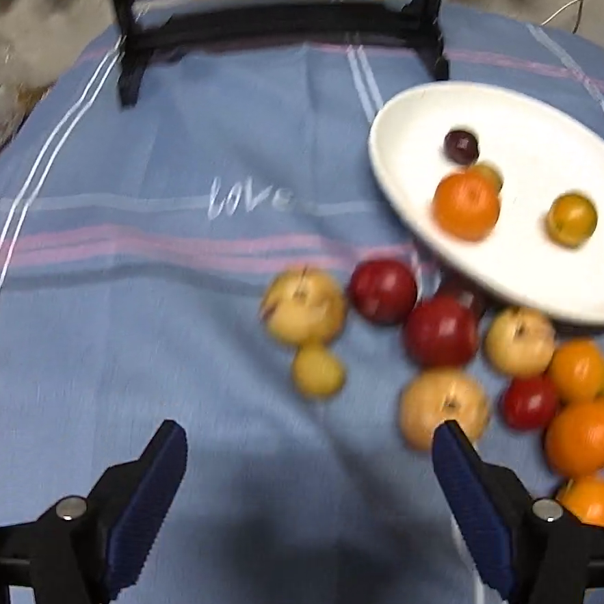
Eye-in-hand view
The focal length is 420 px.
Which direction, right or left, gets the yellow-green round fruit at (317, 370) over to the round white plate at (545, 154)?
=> right
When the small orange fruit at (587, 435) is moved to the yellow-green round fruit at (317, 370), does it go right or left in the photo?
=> left
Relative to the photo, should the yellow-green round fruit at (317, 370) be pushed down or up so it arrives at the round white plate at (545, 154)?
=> up
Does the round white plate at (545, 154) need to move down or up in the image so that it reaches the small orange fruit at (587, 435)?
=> down
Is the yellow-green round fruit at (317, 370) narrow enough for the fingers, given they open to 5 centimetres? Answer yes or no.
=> Yes.
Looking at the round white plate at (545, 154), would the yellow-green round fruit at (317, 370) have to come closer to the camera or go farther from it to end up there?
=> farther
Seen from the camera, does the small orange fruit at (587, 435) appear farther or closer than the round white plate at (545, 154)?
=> closer
